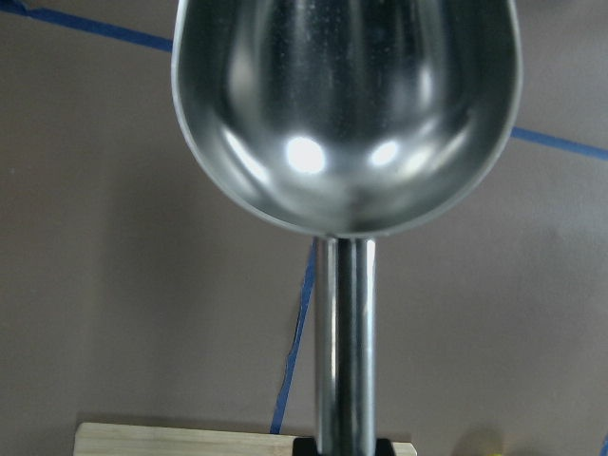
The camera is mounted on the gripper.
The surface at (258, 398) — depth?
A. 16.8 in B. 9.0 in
A.
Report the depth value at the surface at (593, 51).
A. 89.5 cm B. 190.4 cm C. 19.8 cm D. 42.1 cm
D.
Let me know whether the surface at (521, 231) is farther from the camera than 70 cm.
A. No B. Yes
A.
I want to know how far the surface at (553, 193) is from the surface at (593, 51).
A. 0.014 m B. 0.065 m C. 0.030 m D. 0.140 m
D.
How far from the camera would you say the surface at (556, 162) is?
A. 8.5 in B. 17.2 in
B.
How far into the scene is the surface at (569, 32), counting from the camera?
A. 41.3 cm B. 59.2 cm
A.
